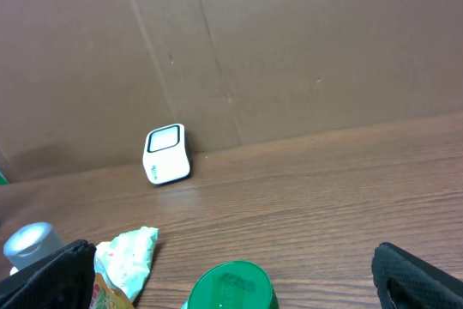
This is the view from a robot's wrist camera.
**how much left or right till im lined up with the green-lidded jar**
left by 0.5 cm

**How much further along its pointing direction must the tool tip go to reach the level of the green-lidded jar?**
7.7 cm

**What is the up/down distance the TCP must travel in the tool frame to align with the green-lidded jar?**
down by 10.8 cm

